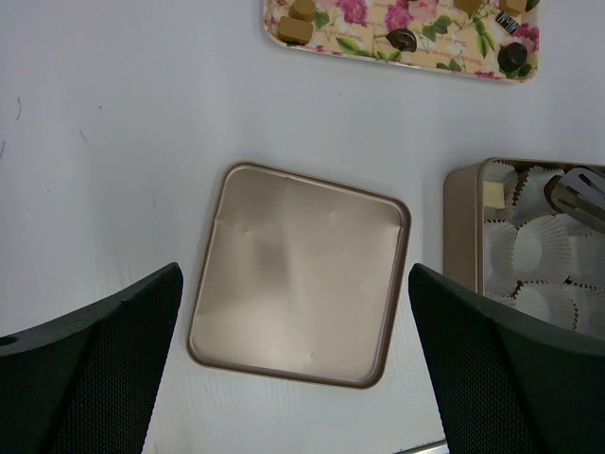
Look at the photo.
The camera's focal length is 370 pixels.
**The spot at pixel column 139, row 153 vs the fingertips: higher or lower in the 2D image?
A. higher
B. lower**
A

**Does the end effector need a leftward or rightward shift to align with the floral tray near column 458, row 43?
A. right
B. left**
A

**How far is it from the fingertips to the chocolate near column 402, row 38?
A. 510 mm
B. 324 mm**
B

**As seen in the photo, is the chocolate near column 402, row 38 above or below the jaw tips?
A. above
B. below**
A

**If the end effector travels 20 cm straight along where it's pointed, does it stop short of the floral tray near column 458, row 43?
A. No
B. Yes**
B

